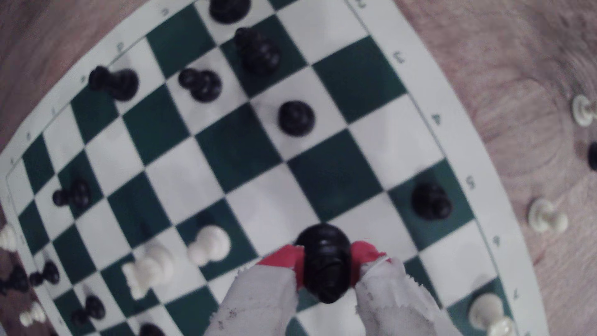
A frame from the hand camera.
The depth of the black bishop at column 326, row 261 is 116 mm.
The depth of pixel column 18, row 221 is 220 mm.
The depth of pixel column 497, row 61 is 184 mm.
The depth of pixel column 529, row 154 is 185 mm.
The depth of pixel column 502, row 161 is 187 mm.
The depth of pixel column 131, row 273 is 170 mm.
